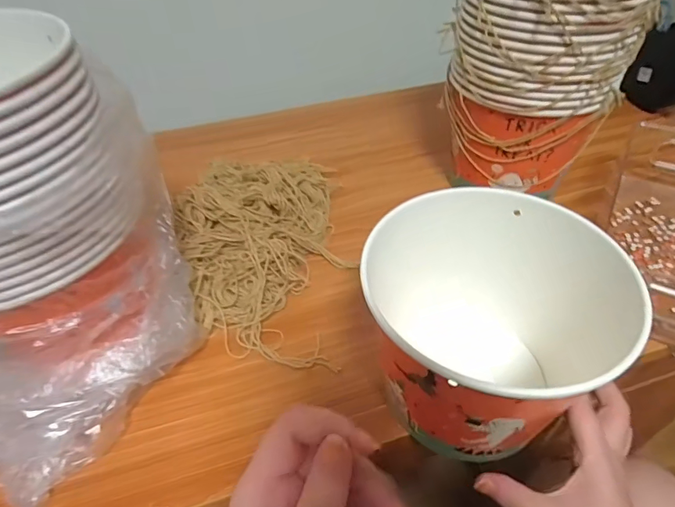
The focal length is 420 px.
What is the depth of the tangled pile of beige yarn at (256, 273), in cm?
45.5
